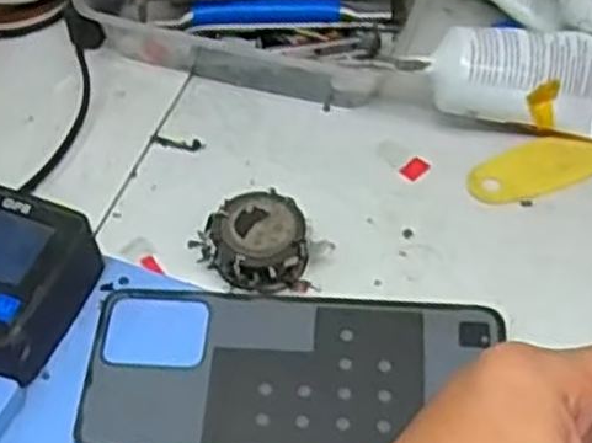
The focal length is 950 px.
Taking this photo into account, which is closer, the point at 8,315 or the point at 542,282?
the point at 8,315

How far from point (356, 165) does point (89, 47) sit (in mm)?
156

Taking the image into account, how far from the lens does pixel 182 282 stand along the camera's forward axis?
0.399 meters

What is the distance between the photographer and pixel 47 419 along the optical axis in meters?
0.354

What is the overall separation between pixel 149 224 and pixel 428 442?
20.8 centimetres

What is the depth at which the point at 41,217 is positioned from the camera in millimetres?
378

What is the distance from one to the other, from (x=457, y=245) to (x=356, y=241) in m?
0.044

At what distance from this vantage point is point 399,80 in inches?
18.51

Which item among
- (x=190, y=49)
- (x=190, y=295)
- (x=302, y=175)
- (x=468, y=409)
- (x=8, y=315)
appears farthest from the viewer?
(x=190, y=49)

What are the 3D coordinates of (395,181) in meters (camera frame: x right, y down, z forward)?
(0.046, -0.018, 0.438)

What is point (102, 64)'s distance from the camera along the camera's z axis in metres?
0.491

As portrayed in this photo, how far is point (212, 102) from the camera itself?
1.550 feet

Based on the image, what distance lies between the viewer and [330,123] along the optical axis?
464 mm

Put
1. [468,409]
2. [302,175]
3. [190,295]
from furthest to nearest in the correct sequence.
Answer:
[302,175] → [190,295] → [468,409]

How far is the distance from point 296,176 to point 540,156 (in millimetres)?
113

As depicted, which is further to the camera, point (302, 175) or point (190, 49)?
point (190, 49)

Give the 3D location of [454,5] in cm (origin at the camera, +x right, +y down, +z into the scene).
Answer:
(8.5, -11.6, 51.7)

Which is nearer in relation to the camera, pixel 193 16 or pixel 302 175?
pixel 302 175

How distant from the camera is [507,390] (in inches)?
9.95

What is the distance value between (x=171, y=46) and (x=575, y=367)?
294 mm

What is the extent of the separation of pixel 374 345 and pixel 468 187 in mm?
102

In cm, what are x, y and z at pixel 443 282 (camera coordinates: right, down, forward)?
(6.2, 2.6, 40.2)

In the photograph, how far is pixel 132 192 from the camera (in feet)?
1.434
